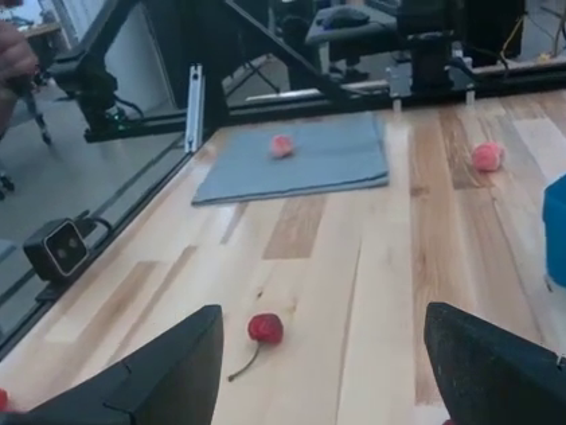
Would the hand remain short of the small red fruit seen at (265, 330) following a 21 cm forward move along its axis? Format: JSON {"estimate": false}
State the lateral offset of the small red fruit seen at (265, 330) with respect to the gripper tips. In cm, please. Format: JSON Positive means right. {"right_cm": -2.3}
up or down in the cam view to aim at the small red fruit seen at (265, 330)
Format: JSON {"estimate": "down"}
